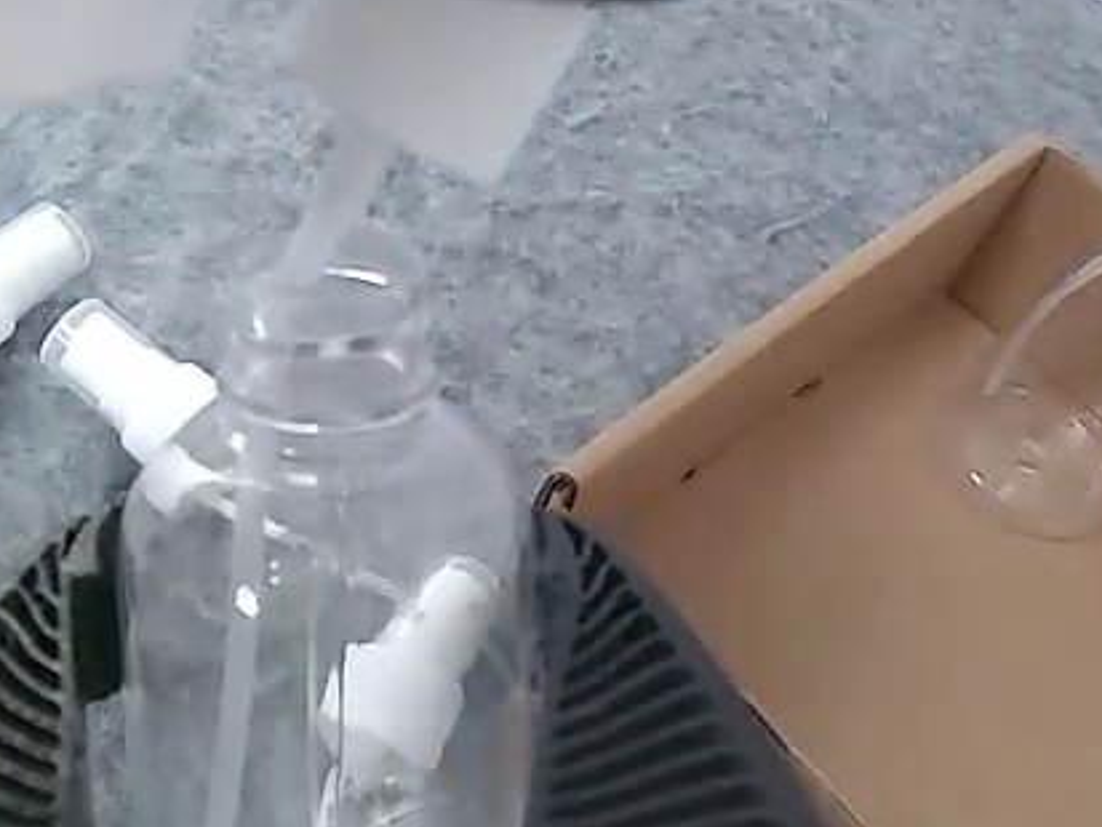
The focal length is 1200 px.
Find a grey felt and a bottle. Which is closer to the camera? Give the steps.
Grey felt: at (729, 134), depth ≈ 32.7 cm
Bottle: at (326, 681), depth ≈ 11.6 cm
Comparison: 11.6 < 32.7
Answer: bottle
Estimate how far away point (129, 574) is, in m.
0.118
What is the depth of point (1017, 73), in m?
0.363
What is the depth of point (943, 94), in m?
0.351
